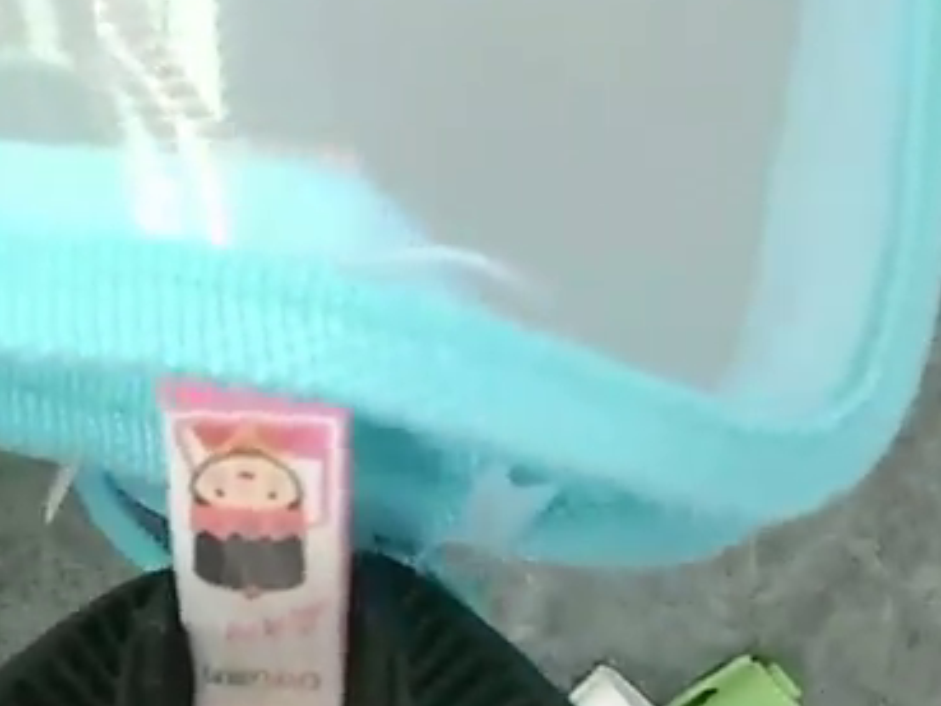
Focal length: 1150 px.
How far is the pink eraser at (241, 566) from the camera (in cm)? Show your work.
True span ≈ 1.8 cm
Edges: (175, 568), (351, 565)
Apparent span = √((351 − 175)² + (568 − 565)²) = 176 px
Depth = focal length × true span ÷ apparent span = 1150 × 1.8 ÷ 176 = 11.8 cm
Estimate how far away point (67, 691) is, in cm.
10.5
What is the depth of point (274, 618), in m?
0.122
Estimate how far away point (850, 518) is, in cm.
22.1
